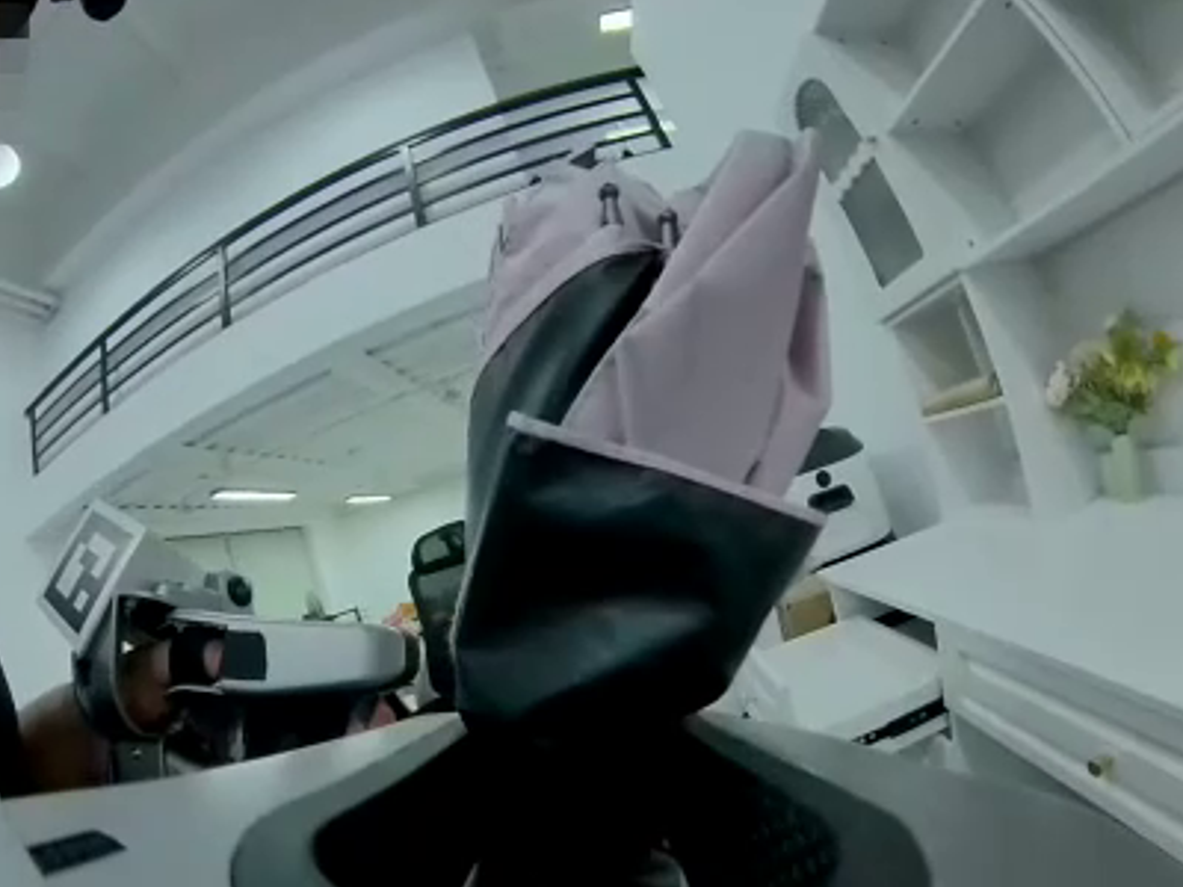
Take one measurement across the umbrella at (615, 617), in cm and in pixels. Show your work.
Physical size ≈ 6.2 cm
Endpoints: (458, 606), (756, 628)
Apparent size = √((756 - 458)² + (628 - 606)²) = 299 px
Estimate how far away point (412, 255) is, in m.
2.310
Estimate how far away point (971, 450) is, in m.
0.902
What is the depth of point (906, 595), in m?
0.644
